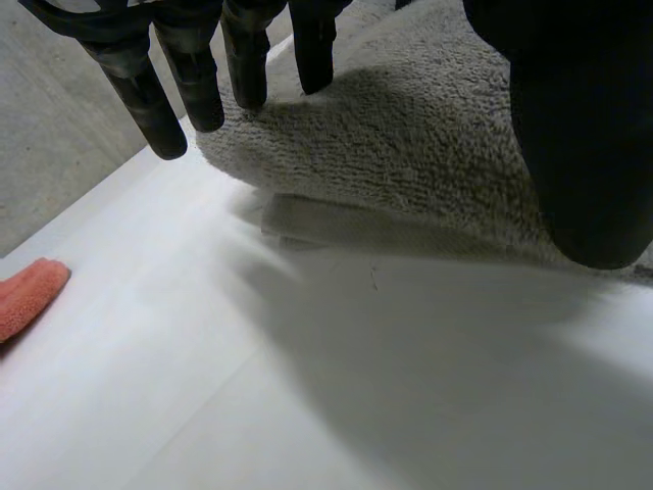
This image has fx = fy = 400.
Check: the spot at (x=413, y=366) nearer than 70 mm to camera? No.
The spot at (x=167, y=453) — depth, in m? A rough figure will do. ~0.16 m.
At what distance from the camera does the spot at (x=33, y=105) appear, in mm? ~525 mm.
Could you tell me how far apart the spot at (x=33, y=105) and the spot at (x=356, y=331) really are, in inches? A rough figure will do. ~23 in.
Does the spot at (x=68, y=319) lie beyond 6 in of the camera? Yes.
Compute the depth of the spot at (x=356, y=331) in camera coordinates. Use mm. ~161 mm.
